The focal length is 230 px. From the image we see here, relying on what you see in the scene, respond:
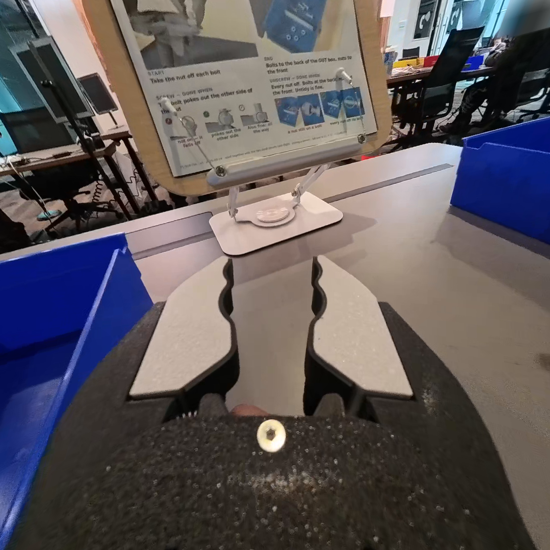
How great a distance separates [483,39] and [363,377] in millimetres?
6138

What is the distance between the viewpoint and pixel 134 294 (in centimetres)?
23.6

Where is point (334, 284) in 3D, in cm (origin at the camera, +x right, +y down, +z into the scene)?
(2.6, 0.4, 10.2)

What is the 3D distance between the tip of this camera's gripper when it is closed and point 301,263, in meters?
0.193

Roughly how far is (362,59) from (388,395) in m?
0.417

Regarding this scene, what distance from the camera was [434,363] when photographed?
0.225 ft

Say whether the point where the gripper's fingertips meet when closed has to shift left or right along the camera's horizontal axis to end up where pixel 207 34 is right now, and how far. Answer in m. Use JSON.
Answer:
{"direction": "left", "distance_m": 0.073}

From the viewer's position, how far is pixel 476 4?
2692 mm

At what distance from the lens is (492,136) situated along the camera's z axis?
1.190 ft

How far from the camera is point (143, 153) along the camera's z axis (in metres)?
0.254

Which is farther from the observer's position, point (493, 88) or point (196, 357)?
point (493, 88)

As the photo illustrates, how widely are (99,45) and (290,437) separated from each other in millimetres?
369

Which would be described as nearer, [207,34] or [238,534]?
[238,534]

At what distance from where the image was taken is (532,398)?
175 mm

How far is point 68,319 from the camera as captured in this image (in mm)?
273

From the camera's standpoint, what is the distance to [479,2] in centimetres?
268.8

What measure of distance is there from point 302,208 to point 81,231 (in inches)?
102.12

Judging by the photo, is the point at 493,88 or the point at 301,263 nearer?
the point at 301,263

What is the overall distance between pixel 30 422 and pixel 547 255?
58.1cm

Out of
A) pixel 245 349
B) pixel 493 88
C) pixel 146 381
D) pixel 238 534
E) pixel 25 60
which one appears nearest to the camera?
pixel 238 534

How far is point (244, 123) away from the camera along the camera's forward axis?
276 mm

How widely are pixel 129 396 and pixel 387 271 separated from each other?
0.303 meters

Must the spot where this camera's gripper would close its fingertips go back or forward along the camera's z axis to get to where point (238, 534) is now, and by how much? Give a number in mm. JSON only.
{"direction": "back", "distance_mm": 106}

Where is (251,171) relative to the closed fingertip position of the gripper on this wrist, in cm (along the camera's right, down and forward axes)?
(-2.7, -11.3, 12.9)

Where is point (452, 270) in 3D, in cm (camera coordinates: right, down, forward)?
(21.9, -0.6, 28.6)

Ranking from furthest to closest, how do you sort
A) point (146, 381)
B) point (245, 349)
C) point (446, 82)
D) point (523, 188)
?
point (446, 82), point (523, 188), point (245, 349), point (146, 381)

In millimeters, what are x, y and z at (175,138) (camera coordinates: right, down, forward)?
(-111, -154, 259)
